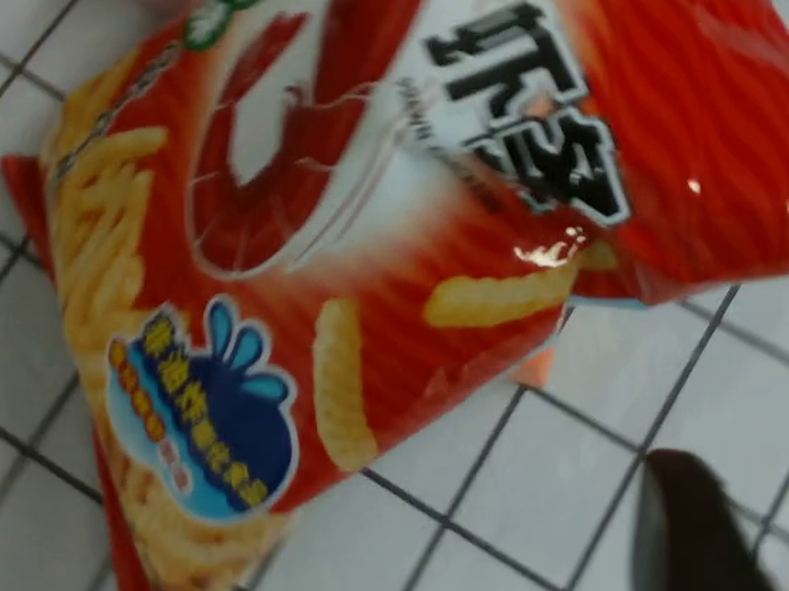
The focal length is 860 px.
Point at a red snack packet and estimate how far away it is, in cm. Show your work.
Position in the image: (337, 198)
Edges: (81, 371), (767, 2)
Size in pixels = √((767 − 81)² + (371 − 2)²) = 779 px
Real size ≈ 18.9 cm
Depth = focal length × real size / size in pixels = 860 × 18.9 / 779 = 20.9 cm
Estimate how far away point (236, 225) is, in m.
0.20
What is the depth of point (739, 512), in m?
0.27
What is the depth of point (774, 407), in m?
0.28
